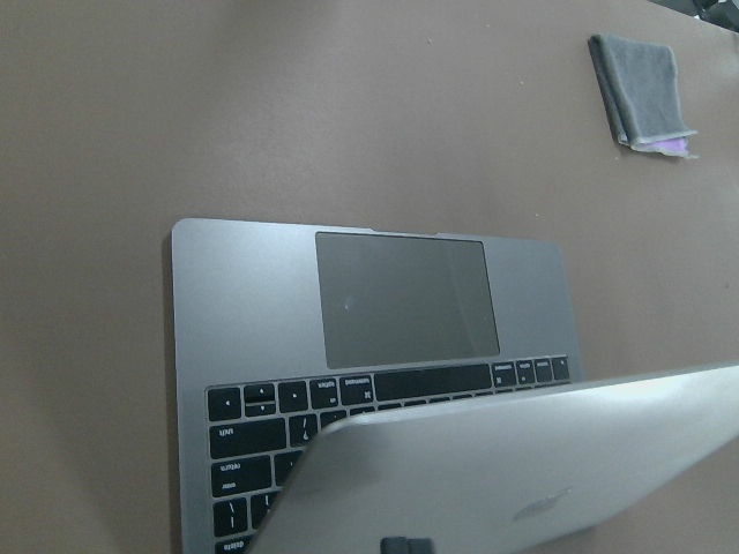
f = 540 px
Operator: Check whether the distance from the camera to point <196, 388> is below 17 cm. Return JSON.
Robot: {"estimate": false}
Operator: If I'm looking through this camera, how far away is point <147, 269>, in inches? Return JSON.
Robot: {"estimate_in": 11.3}
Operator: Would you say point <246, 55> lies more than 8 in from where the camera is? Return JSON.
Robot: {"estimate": true}
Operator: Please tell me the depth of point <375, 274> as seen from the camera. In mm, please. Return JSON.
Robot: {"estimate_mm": 349}
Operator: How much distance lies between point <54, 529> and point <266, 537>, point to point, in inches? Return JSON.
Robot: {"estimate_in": 5.6}
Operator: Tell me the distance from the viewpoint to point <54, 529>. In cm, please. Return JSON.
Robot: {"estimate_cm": 24.3}
